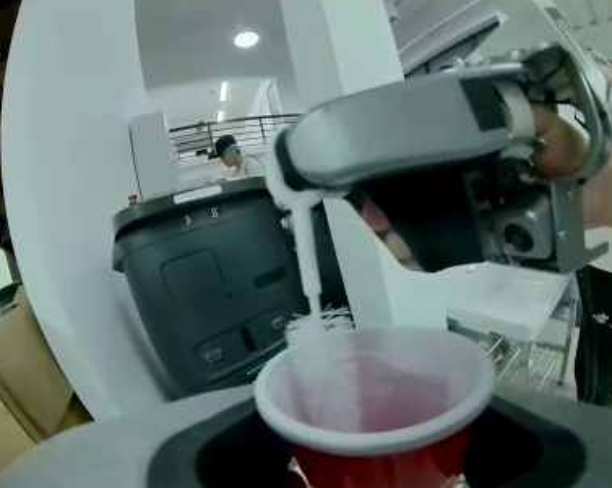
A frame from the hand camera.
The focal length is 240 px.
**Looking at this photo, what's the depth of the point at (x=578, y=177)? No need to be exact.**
7 cm

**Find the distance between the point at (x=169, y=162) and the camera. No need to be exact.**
182 cm

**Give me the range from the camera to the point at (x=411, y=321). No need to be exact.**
60 cm

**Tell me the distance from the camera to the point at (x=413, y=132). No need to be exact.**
7 cm

